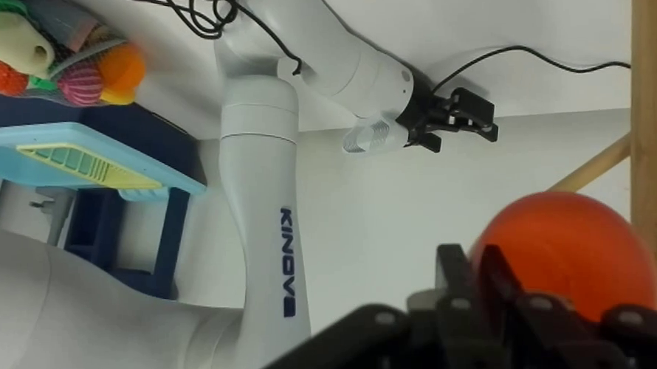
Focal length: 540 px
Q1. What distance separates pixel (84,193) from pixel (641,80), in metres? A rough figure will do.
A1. Approximately 1.01 m.

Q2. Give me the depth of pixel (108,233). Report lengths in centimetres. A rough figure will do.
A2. Approximately 102 cm.

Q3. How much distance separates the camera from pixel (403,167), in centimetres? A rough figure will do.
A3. Approximately 82 cm.

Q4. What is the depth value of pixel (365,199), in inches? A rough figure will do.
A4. Approximately 33 in.

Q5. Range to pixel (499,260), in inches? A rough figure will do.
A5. Approximately 6 in.

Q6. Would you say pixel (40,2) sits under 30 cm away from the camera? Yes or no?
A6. No.

